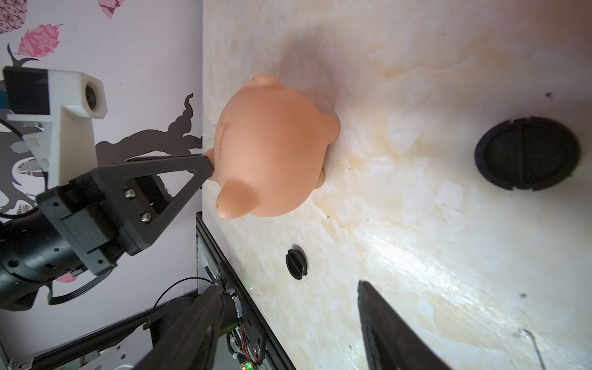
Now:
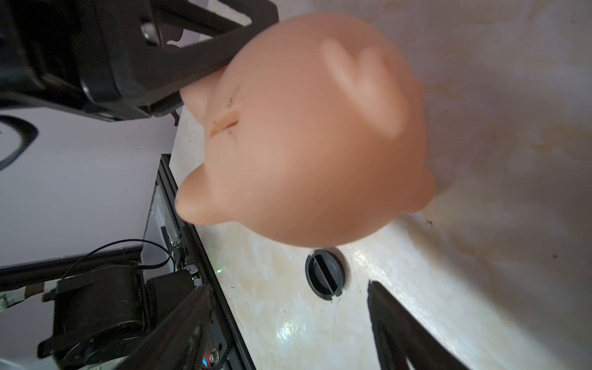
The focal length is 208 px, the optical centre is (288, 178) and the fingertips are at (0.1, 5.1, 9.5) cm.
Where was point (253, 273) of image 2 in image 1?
[265, 279]
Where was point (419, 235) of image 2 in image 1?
[326, 225]
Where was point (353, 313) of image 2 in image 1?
[314, 282]
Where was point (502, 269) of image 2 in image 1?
[355, 232]
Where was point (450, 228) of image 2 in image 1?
[335, 218]
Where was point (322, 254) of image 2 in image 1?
[292, 252]
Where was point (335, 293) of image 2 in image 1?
[303, 273]
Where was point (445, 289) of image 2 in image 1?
[342, 252]
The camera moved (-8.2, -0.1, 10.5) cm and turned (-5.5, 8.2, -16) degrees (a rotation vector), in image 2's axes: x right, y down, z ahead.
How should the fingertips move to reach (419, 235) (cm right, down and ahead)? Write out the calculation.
Match in image 1: (326, 225)
Lens distortion: small
Corrected for the turn = (326, 225) rotated by (5.5, -8.2, 16) degrees = (285, 208)
Disparity in x = 285 - 419 = -134 px
Pixels from centre = 285 - 288 = -3 px
Depth = (focal length × move right - pixels from centre × move ahead) / disparity = (208 × (-8.2) - (-3) × 10.5) / (-134) = (-1705.6 - (-31.5)) / (-134) = -1674.1 / (-134) = 12.5 cm
Right of the camera ≈ 7.9 cm
Down from the camera ≈ 3.2 cm
Offset = (right, down, depth) - fingertips = (7.9, 3.2, 12.5) - (0.1, 5.1, 9.5) = (7.8, -1.9, 3.0) cm
Between the fingers? no
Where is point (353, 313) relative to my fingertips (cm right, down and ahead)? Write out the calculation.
Match in image 1: (314, 282)
Lens distortion: small
Corrected for the turn = (314, 282) rotated by (5.5, -8.2, 16) degrees = (258, 257)
Disparity in x = 258 - 353 = -95 px
Pixels from centre = 258 - 288 = -30 px
Depth = (focal length × move right - pixels from centre × move ahead) / disparity = (208 × (-8.2) - (-30) × 10.5) / (-95) = (-1705.6 - (-315)) / (-95) = -1390.6 / (-95) = 14.6 cm
Right of the camera ≈ 4.6 cm
Down from the camera ≈ 8.9 cm
Offset = (right, down, depth) - fingertips = (4.6, 8.9, 14.6) - (0.1, 5.1, 9.5) = (4.5, 3.8, 5.1) cm
Between the fingers? no
